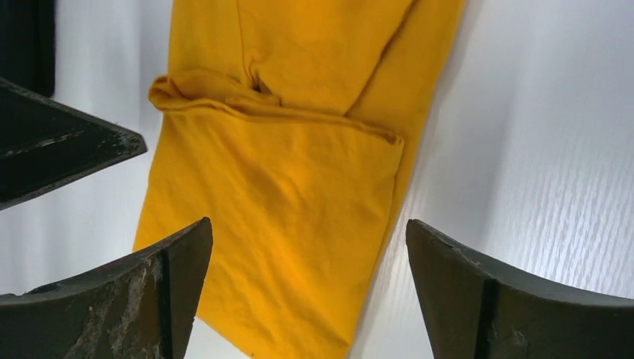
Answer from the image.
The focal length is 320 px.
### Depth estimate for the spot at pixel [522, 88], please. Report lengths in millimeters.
approx. 161 mm

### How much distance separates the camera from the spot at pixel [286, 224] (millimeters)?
approx. 220 mm

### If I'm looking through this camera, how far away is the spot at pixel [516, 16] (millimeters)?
approx. 159 mm

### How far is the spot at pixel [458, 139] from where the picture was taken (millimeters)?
approx. 177 mm

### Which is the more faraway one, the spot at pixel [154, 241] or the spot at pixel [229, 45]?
the spot at pixel [154, 241]

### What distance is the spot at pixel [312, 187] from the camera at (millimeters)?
approx. 214 mm

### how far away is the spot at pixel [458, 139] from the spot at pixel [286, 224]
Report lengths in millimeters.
approx. 119 mm

